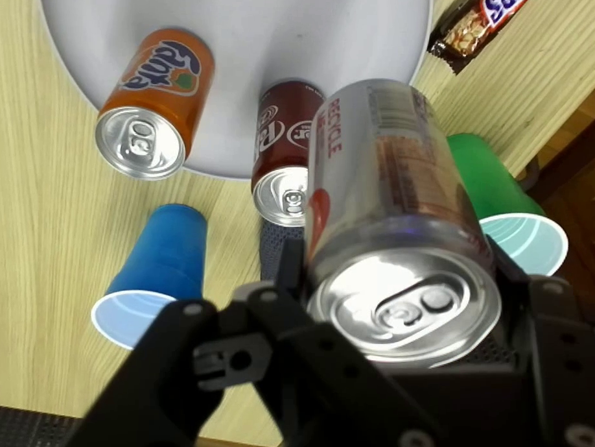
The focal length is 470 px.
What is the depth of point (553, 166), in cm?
124.8
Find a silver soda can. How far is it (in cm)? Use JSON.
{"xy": [399, 257], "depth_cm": 12.8}
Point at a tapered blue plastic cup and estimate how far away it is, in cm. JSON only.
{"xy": [160, 276], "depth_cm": 38.0}
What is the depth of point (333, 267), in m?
0.132
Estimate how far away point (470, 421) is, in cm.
8.2
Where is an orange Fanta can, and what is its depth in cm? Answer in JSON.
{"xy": [151, 111], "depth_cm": 26.9}
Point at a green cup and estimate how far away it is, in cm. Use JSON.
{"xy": [529, 235], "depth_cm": 36.1}
